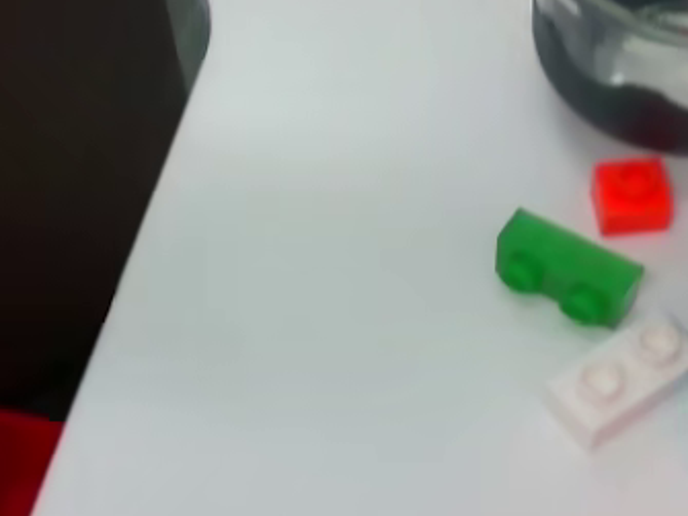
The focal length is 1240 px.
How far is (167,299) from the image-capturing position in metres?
0.30

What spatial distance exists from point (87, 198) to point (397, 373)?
66.5 cm

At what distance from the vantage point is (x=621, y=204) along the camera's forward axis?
29.8 cm

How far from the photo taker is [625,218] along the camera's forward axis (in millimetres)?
298

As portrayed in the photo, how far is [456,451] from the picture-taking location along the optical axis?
0.28 metres

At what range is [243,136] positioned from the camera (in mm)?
328

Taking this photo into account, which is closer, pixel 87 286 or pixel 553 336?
pixel 553 336

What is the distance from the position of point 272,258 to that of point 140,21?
570mm

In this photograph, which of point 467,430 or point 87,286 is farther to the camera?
point 87,286

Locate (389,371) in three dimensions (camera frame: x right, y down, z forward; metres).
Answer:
(0.010, 0.026, 0.287)

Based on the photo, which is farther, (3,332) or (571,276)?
(3,332)

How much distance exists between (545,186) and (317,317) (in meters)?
0.07

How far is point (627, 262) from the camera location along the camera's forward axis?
0.938 feet

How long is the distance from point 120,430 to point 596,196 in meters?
0.13

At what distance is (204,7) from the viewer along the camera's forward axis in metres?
0.36

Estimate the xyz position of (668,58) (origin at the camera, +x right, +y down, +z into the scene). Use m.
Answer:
(0.073, -0.045, 0.289)

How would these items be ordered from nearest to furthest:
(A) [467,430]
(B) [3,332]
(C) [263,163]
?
1. (A) [467,430]
2. (C) [263,163]
3. (B) [3,332]

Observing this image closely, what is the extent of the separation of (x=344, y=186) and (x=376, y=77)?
1.46 inches

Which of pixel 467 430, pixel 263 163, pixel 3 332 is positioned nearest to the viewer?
pixel 467 430

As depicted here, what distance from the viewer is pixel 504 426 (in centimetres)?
27.7

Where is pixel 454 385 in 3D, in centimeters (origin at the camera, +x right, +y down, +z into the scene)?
(2.5, 2.9, 28.4)

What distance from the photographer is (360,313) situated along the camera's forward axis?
29.6 centimetres

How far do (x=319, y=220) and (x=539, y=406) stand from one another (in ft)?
0.24
